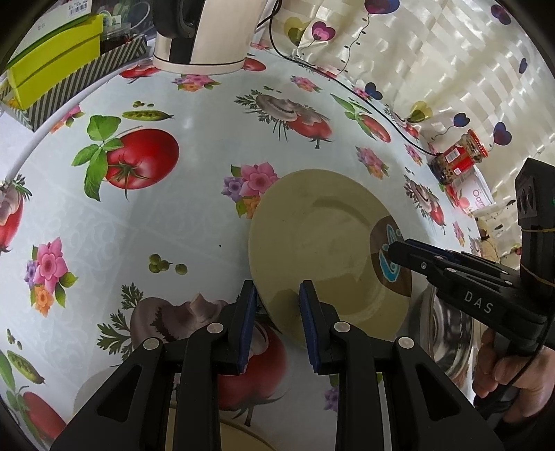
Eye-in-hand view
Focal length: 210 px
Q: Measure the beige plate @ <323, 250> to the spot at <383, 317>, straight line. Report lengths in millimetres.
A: 72 mm.
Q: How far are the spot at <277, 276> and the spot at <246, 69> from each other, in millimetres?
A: 300 mm.
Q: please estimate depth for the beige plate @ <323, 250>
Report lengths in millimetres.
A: 153 mm.
